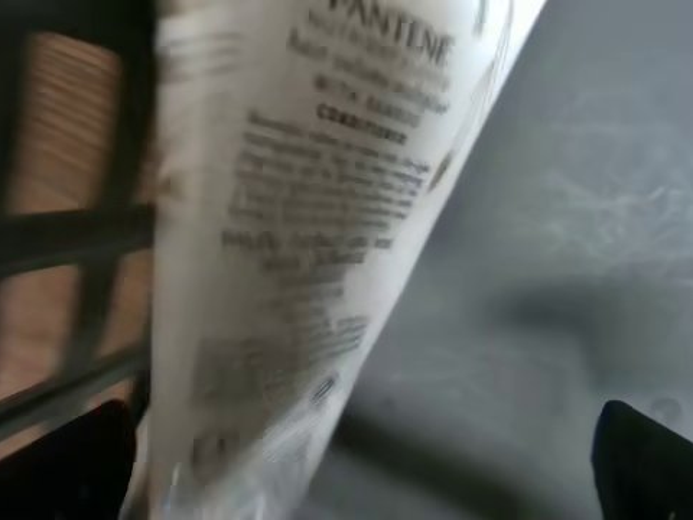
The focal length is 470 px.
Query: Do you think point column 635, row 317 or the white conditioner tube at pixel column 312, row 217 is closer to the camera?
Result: the white conditioner tube at pixel column 312, row 217
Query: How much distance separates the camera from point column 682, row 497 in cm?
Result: approximately 6.6 cm
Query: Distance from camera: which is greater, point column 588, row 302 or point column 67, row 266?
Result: point column 588, row 302
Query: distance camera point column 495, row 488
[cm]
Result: approximately 11.9 cm
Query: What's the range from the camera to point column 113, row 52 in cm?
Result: approximately 7.0 cm
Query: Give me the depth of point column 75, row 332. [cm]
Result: approximately 9.0 cm
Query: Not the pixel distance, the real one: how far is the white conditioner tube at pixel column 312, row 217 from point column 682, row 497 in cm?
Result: approximately 6.7 cm
